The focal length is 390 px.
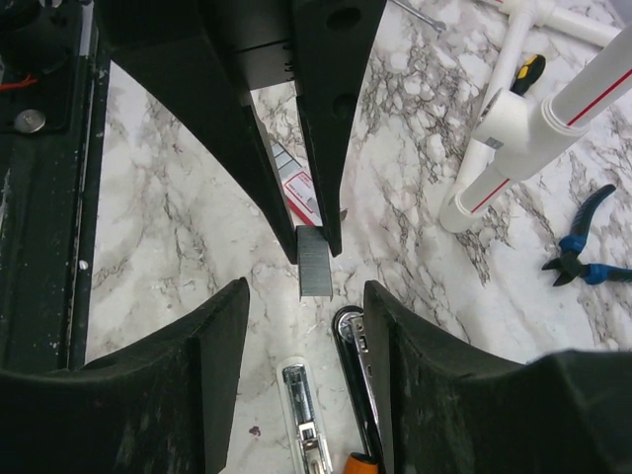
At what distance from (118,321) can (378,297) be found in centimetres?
30.4

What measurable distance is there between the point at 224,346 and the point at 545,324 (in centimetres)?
37.3

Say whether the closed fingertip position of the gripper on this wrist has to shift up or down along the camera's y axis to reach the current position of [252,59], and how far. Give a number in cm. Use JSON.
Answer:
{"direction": "up", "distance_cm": 8.1}

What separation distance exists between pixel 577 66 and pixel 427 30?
0.212 metres

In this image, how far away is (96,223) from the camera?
37.7cm

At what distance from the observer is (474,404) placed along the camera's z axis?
0.155 ft

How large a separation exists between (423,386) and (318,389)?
0.980 feet

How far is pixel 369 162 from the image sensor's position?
1.417 ft

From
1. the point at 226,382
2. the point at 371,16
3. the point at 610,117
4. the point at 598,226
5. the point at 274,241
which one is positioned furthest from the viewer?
the point at 610,117

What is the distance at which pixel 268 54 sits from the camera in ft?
0.424

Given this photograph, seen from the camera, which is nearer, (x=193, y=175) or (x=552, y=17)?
(x=193, y=175)

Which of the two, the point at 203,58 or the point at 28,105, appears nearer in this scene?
the point at 203,58

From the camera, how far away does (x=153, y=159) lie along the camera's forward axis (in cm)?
40.8

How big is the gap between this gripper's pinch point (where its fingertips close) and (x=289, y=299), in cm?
22.1

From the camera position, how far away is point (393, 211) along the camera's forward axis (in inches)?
16.21

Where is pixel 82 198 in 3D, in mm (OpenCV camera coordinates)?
(-238, -41, 386)

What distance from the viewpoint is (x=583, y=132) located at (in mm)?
235

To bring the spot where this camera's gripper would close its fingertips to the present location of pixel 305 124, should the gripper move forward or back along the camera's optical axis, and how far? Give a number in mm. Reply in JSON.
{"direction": "back", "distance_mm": 28}

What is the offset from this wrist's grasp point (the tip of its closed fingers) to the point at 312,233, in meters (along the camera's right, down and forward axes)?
(0.003, -0.022, 0.015)

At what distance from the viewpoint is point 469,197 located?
35.0 cm

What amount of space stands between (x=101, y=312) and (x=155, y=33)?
0.331 metres

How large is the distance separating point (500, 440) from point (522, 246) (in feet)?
1.375

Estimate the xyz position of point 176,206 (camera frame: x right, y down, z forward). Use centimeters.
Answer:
(-14.4, -3.3, 39.0)

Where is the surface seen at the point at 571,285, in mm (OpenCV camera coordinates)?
(262, 48, 399)

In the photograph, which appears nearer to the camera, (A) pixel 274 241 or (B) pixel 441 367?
(B) pixel 441 367

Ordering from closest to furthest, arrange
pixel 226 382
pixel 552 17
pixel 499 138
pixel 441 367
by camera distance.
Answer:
1. pixel 441 367
2. pixel 226 382
3. pixel 499 138
4. pixel 552 17

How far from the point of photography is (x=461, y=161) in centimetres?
44.5
